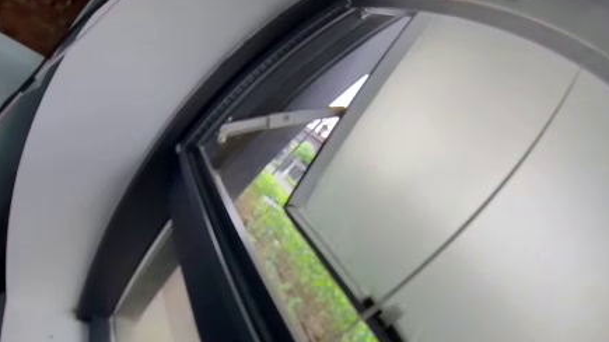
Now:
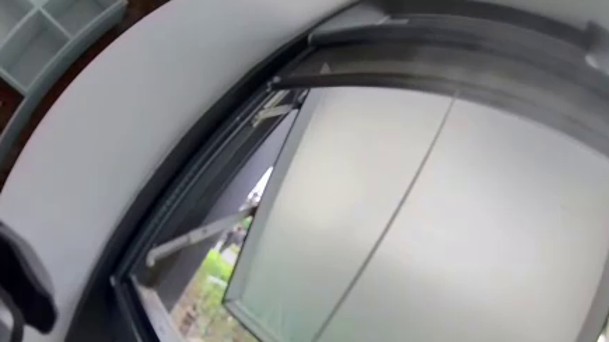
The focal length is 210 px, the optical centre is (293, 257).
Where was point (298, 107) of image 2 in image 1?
[411, 16]
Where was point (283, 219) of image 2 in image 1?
[374, 127]
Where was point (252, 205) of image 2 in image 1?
[342, 106]
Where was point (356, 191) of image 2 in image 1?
[467, 112]
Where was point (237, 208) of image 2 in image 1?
[326, 103]
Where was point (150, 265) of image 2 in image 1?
[221, 141]
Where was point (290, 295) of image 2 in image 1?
[364, 210]
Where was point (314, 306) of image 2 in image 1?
[389, 226]
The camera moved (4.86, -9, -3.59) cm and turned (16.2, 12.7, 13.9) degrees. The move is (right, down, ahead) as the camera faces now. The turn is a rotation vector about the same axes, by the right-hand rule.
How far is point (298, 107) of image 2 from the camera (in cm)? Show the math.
Same point in image 1: (411, 16)
Lens distortion: too large to triangulate
Depth ≈ 51.6 cm
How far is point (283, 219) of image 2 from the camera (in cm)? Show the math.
Same point in image 1: (374, 127)
Lens distortion: too large to triangulate
Depth ≈ 56.7 cm
